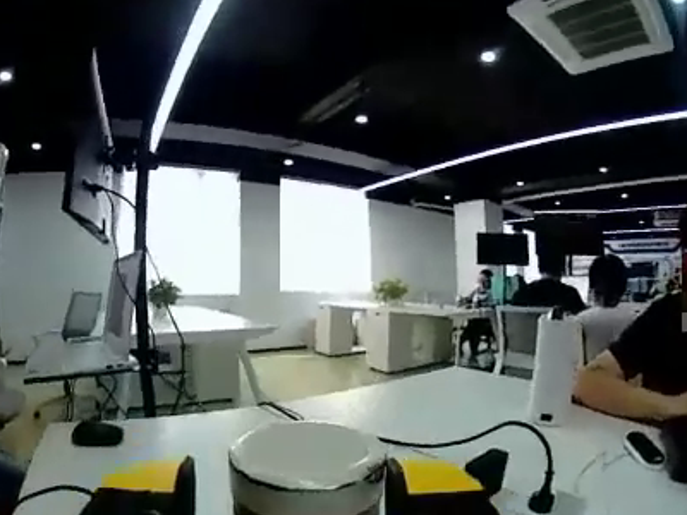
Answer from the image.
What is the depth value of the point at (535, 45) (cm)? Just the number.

227.5

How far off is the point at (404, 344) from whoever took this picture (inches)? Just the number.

153.3

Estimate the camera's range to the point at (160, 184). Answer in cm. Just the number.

427.2

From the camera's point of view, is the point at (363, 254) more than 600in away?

no

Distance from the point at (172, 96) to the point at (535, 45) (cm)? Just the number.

297.8

